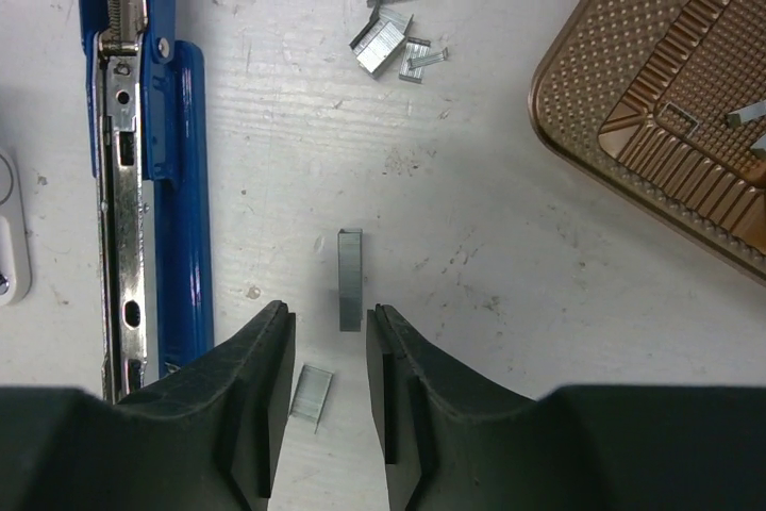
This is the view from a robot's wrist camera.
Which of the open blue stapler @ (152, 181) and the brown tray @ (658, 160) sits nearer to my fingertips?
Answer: The open blue stapler is nearest.
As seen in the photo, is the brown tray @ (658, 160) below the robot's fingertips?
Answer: No.
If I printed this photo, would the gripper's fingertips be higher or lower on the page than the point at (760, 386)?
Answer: The gripper's fingertips are higher in the photo.
